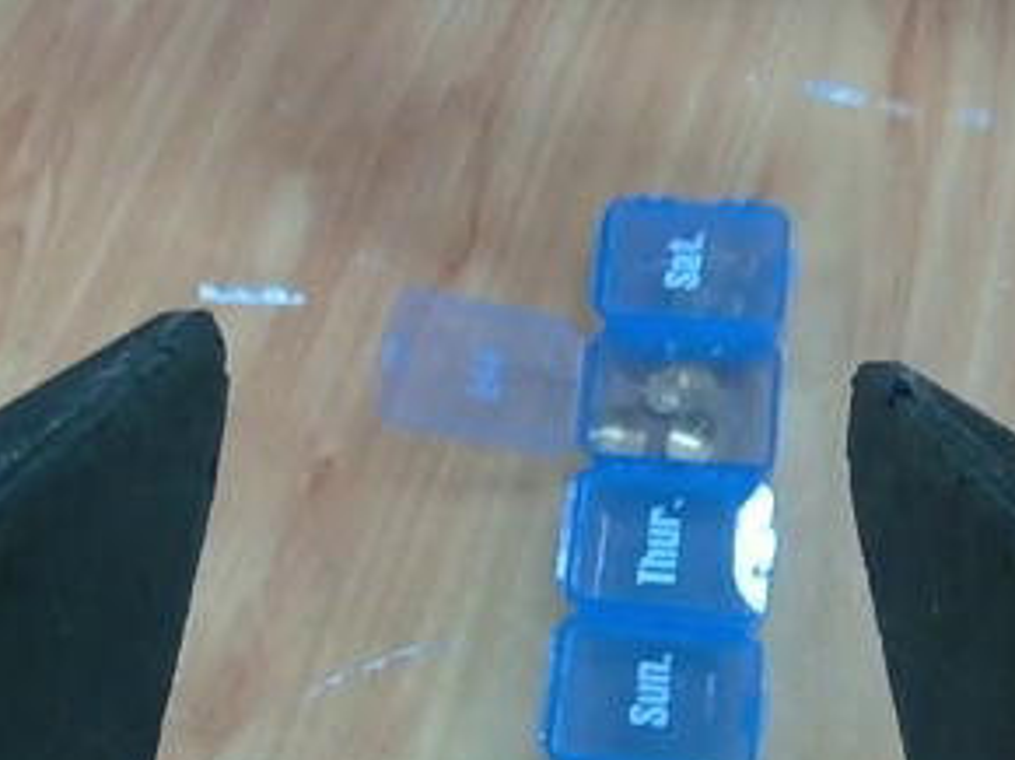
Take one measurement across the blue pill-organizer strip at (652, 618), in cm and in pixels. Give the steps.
Real span ≈ 3.4 cm
Edges: (573, 612), (757, 628)
Span in the image = √((757 − 573)² + (628 − 612)²) = 185 px
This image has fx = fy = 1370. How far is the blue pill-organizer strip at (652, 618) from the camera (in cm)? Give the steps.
Depth = focal length × real span / span in the image = 1370 × 3.4 / 185 = 25.2 cm
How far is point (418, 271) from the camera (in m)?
0.316
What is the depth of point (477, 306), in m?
0.274
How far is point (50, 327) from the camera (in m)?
0.327
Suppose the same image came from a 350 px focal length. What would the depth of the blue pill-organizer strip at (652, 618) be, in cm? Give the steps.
Depth = focal length × real span / span in the image = 350 × 3.4 / 185 = 6.4 cm
